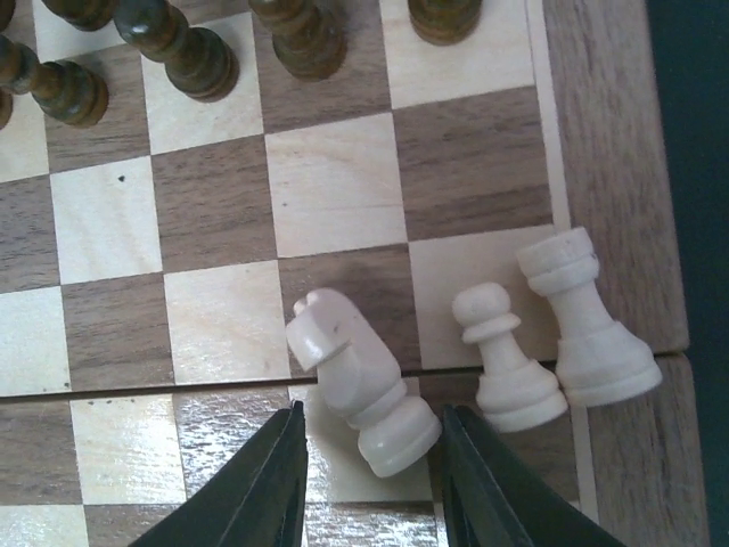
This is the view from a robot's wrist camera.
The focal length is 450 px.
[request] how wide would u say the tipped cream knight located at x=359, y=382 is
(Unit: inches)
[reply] About 0.7 in.
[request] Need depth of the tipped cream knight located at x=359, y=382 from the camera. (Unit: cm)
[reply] It's roughly 8.6 cm from the lens.
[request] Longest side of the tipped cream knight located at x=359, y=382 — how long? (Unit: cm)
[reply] Roughly 4.0 cm.
